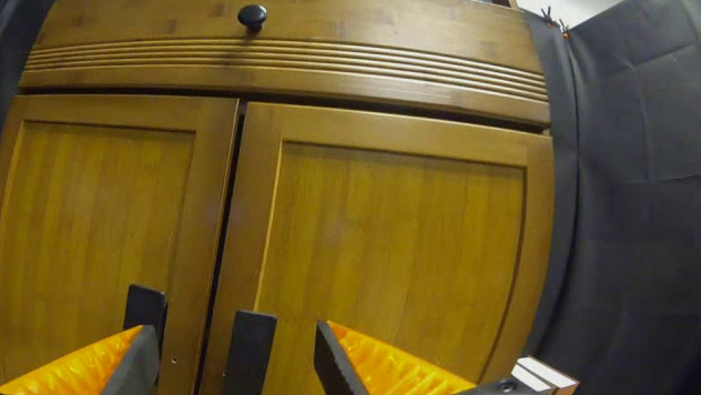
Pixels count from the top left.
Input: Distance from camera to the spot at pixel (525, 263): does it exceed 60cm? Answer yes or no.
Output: no
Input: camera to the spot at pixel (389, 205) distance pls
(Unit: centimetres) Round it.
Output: 28cm.
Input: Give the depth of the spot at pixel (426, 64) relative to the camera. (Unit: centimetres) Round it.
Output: The spot at pixel (426, 64) sits about 30cm away.
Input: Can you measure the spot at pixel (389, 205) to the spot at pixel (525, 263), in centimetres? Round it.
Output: approx 14cm
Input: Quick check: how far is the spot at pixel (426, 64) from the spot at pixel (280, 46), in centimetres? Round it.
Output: About 13cm apart.
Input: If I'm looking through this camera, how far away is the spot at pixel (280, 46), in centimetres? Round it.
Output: 29cm or so.
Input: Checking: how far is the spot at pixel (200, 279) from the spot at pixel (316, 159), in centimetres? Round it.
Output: I'd say 14cm.
